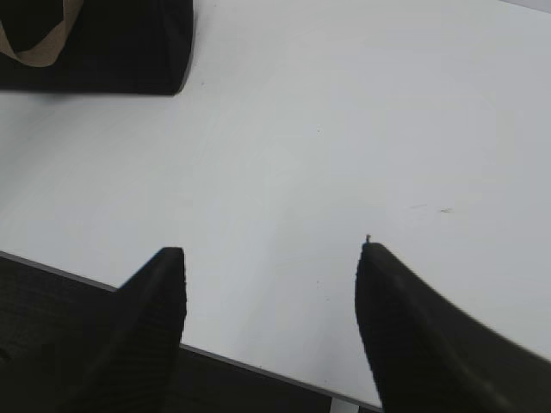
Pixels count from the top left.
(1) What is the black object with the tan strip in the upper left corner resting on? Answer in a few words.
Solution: on the white tabletop
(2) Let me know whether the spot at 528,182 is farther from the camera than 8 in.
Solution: yes
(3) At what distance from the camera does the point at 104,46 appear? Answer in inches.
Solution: about 15.8 in
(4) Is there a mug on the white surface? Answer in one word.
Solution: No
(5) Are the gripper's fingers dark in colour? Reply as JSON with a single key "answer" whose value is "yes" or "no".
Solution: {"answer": "yes"}
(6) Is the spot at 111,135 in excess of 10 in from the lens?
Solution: yes
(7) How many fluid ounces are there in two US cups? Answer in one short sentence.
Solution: Two US cups hold 16 fluid ounces.
